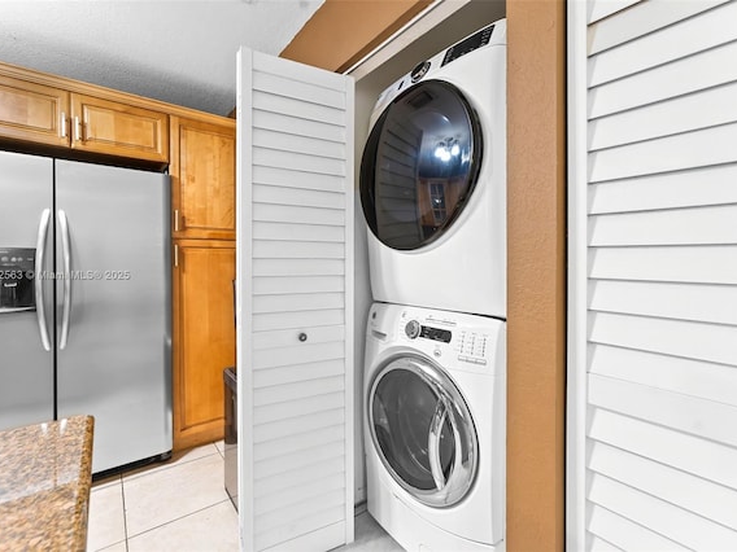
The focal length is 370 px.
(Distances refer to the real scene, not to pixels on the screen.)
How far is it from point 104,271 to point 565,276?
91.4 inches

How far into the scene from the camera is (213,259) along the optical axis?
100 inches

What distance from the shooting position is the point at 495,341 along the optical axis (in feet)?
3.68

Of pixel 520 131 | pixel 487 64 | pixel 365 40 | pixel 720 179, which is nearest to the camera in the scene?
pixel 720 179

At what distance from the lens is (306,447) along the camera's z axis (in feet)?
4.87

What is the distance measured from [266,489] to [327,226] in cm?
104

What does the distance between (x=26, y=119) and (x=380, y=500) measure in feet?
8.57

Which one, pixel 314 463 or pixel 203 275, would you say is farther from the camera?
pixel 203 275

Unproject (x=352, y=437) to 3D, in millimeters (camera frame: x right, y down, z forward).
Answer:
(-66, 687, 1572)

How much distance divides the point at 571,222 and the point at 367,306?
108cm

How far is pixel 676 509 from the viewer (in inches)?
26.3

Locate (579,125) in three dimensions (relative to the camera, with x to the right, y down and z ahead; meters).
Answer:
(0.46, -0.33, 0.80)

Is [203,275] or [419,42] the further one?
[203,275]

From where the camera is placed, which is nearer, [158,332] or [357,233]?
[357,233]

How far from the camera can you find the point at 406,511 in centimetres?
142

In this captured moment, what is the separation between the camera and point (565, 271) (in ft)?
2.72

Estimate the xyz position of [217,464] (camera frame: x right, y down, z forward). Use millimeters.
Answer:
(-917, 1151, 2276)

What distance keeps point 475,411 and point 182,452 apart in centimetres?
211

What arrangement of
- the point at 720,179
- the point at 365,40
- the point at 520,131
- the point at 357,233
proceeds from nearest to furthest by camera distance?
the point at 720,179, the point at 520,131, the point at 365,40, the point at 357,233

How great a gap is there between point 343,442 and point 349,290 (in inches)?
25.2

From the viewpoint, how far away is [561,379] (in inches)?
32.8

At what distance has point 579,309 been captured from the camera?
0.81 metres

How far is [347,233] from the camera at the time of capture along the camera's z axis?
5.07 feet
